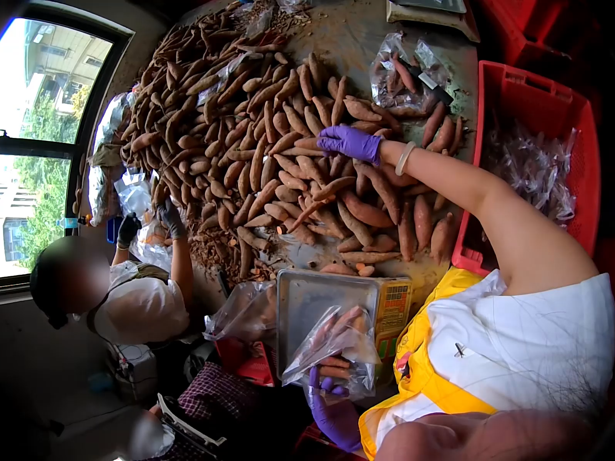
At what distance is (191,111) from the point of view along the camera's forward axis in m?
0.703

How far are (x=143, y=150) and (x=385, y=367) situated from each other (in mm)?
1142

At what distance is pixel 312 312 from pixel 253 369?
1.426 meters

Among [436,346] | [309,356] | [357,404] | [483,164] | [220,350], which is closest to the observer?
[436,346]

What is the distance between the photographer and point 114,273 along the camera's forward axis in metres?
0.604

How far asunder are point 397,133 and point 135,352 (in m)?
2.047

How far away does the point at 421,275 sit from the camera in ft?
1.795

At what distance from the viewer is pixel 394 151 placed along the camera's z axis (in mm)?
389

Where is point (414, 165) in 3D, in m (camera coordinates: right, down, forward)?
(0.184, -0.113, 0.369)

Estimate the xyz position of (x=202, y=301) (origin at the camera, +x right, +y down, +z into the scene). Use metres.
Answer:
(-0.424, 0.287, 0.863)

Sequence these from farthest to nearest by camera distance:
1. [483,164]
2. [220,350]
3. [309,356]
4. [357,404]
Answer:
[220,350] → [483,164] → [309,356] → [357,404]

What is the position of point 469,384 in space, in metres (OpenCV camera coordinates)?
(0.136, 0.129, 0.131)

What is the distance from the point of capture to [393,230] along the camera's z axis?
0.557m

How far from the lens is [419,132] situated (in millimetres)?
526

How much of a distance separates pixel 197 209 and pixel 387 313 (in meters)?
0.722

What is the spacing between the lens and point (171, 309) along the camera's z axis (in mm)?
587

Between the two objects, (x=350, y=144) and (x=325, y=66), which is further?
(x=325, y=66)

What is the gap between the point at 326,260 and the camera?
0.642 metres

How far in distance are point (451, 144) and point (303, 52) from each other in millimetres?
574

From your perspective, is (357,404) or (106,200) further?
(106,200)

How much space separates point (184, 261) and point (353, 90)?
2.383 feet

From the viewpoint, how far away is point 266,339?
723mm

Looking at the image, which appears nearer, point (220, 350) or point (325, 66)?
point (325, 66)
